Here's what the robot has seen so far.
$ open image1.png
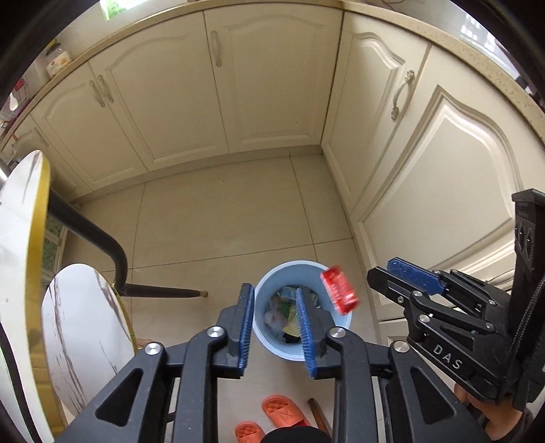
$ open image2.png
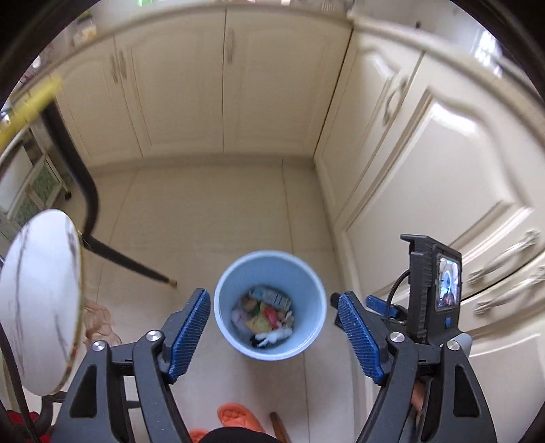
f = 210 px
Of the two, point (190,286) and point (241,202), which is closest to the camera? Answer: point (190,286)
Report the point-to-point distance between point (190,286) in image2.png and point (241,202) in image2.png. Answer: 40.4 centimeters
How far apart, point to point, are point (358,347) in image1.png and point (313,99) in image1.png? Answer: 89.1 centimeters
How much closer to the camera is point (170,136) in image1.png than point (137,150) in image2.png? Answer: 11.7 centimeters
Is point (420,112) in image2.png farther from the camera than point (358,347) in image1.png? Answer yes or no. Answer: yes
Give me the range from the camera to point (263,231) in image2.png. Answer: 83.9 centimeters
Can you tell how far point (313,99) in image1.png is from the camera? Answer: 72.1 centimeters
